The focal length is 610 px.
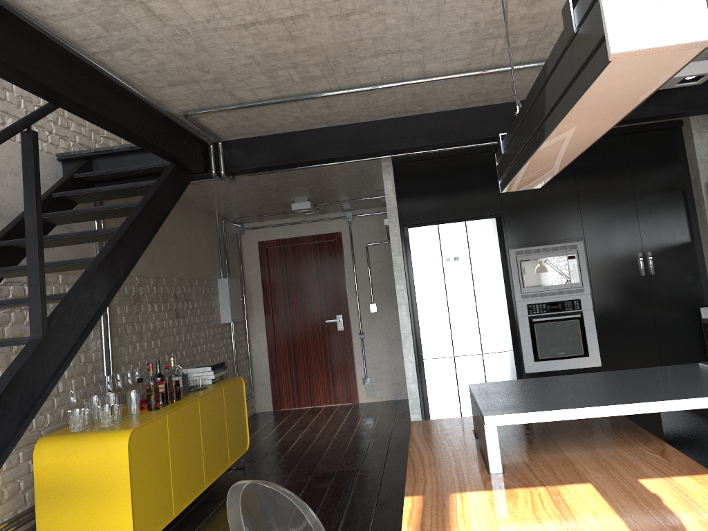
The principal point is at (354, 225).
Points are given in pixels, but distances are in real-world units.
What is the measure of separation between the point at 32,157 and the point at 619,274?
4.18 m

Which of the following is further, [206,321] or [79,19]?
[206,321]

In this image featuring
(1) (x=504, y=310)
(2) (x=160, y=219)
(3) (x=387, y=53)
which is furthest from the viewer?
(1) (x=504, y=310)

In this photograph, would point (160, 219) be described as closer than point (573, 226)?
Yes

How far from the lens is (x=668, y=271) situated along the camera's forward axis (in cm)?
476

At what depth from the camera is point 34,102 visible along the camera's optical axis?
396 cm

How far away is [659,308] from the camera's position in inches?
187

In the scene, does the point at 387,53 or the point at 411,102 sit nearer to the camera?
the point at 387,53

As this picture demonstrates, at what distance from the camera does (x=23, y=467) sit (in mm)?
3438

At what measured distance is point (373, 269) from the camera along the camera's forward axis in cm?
798

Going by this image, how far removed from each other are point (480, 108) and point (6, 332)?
3098 mm

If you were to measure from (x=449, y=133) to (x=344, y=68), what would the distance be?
1129 millimetres

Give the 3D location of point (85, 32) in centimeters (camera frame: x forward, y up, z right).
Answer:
(234, 74, -103)

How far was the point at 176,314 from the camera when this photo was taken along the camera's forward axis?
5801 millimetres

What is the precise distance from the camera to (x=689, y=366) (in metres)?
2.56

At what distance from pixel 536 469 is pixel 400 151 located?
90.7 inches

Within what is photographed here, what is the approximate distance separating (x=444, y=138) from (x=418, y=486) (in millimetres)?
2399

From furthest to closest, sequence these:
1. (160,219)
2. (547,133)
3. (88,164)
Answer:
(88,164) > (160,219) > (547,133)

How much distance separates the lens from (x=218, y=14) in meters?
2.31

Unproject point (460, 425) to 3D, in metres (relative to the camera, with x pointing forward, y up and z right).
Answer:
(2.78, -0.91, 0.48)

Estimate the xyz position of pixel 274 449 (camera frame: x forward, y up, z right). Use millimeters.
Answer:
(5843, -2133, -756)

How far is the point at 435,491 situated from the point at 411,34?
1.84 meters

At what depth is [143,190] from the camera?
3714 millimetres
